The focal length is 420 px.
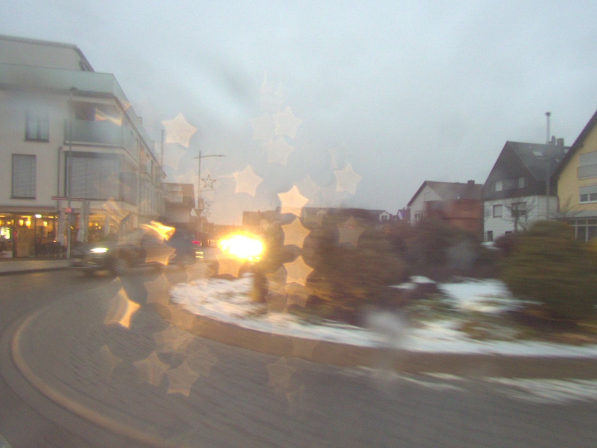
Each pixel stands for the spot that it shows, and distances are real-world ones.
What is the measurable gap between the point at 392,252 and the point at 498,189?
47.2m

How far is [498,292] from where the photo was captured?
7266 millimetres

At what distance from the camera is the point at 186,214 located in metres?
71.1

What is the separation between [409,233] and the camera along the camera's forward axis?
8798 millimetres

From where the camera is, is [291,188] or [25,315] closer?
[291,188]

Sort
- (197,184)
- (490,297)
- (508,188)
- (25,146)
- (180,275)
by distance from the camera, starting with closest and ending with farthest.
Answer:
1. (490,297)
2. (180,275)
3. (25,146)
4. (197,184)
5. (508,188)

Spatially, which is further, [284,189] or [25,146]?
[25,146]

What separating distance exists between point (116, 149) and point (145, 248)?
502 inches

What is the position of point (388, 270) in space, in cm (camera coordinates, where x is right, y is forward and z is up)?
(145, 668, -73)

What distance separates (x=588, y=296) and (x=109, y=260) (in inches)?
528

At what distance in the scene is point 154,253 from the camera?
49.8ft

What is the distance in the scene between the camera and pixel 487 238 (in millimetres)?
9103

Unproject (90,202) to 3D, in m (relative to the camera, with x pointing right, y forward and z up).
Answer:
(-11.99, 24.81, 1.17)

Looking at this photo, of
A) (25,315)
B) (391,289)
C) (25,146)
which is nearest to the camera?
(391,289)

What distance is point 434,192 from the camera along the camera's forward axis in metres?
59.6

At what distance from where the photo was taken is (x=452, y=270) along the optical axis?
880 centimetres

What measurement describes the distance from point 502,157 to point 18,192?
46.0 m

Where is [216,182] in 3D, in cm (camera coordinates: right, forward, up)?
(-713, 3717, 349)

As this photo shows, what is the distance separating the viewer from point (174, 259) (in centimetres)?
1593

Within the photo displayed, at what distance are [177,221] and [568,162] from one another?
5603cm

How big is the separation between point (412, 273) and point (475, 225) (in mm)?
3016

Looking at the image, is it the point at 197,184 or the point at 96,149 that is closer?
the point at 96,149

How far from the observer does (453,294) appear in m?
6.57
